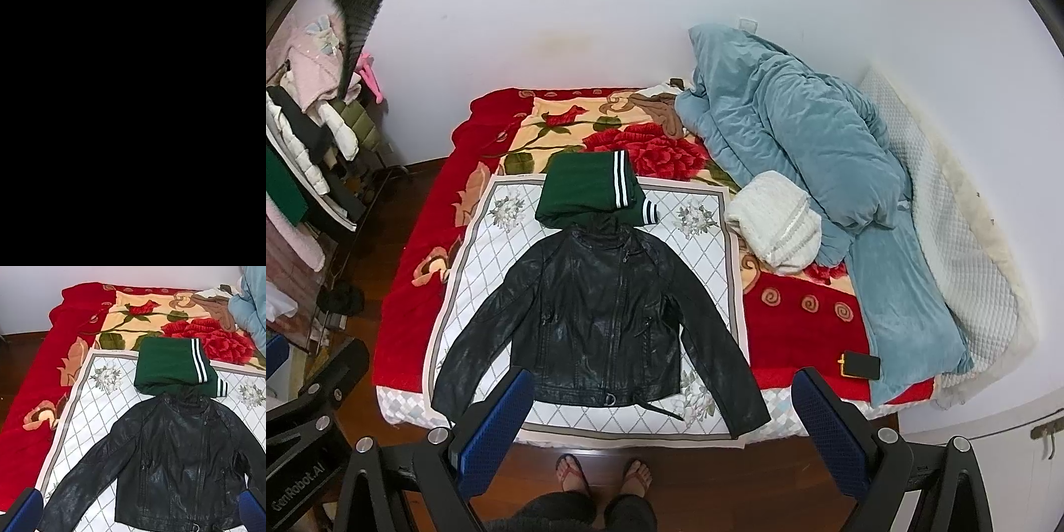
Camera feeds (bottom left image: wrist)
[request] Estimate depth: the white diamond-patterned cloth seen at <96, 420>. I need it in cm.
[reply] approximately 83.5 centimeters
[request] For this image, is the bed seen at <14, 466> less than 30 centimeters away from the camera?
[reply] no
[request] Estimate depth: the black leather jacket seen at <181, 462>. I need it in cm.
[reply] approximately 71.3 centimeters
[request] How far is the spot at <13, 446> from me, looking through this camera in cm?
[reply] approximately 76.5 centimeters
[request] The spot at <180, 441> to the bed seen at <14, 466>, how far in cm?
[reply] approximately 57.1 centimeters
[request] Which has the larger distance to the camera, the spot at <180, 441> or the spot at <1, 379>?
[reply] the spot at <1, 379>
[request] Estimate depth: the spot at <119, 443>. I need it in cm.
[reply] approximately 75.3 centimeters
